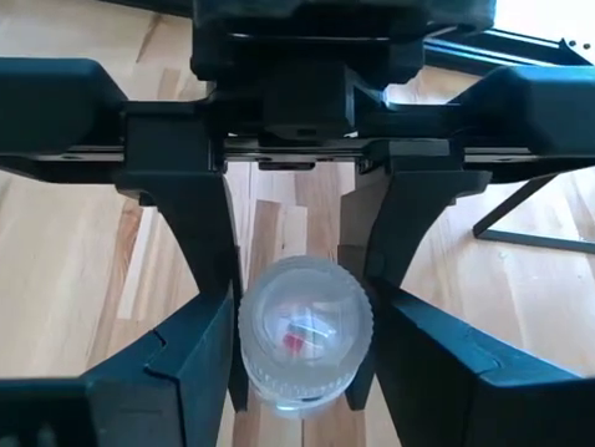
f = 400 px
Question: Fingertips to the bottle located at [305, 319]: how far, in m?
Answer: Distance is 0.014 m.

